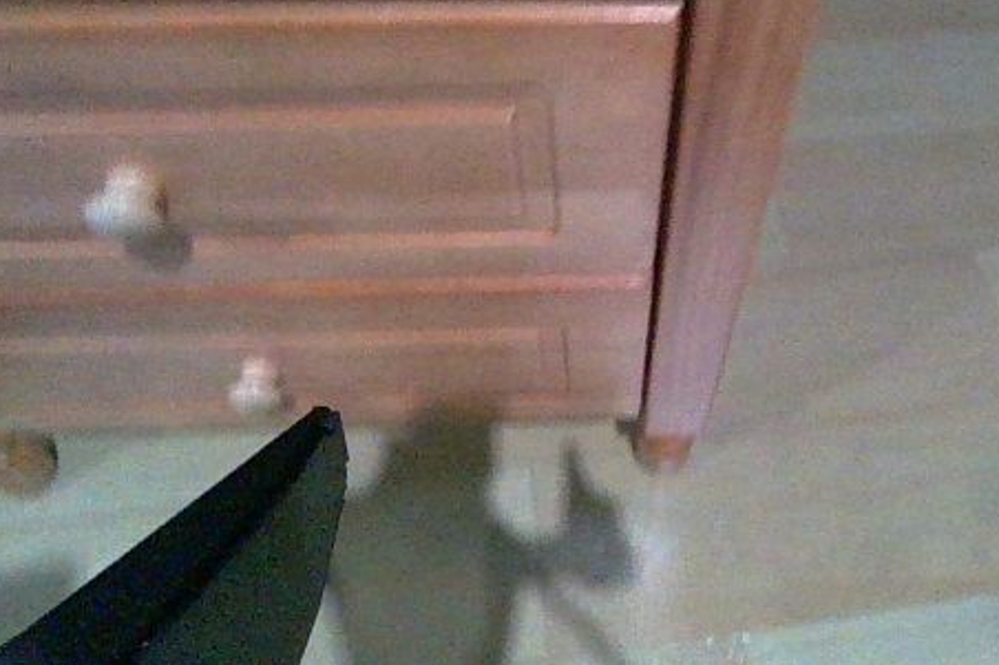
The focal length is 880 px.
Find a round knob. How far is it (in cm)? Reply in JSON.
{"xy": [127, 210], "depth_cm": 29.5}
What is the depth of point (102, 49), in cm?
24.8
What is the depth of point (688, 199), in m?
0.326
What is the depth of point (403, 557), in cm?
58.5
